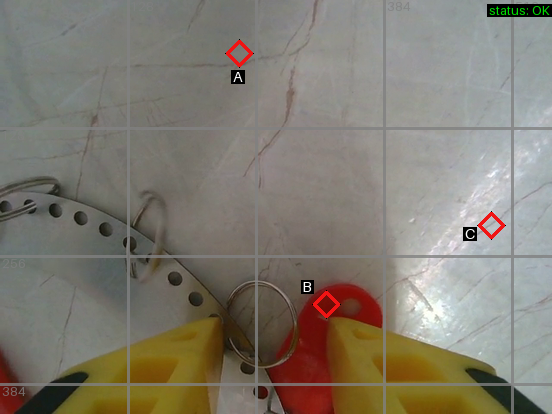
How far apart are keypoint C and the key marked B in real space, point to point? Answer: ~1.9 inches
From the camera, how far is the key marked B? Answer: ~3.7 inches
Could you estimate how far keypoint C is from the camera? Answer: ~3.4 inches
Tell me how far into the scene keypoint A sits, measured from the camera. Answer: ~3.3 inches
